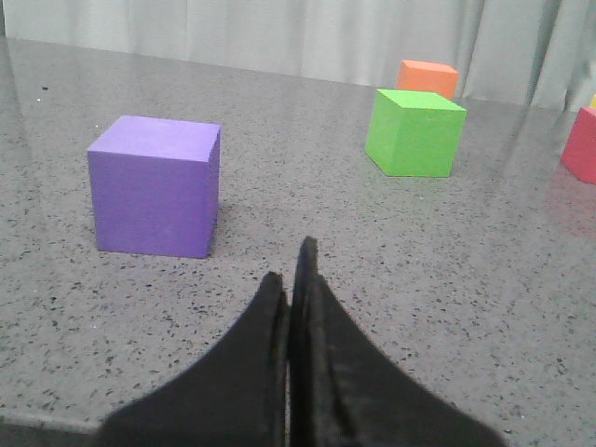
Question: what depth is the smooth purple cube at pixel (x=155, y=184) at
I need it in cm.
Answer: approx. 23.7 cm

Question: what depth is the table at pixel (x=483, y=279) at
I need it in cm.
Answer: approx. 27.3 cm

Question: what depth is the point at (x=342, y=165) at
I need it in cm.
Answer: approx. 41.2 cm

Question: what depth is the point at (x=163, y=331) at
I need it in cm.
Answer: approx. 20.6 cm

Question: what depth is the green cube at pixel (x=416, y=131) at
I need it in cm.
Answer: approx. 38.7 cm

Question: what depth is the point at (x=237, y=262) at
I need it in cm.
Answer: approx. 25.9 cm

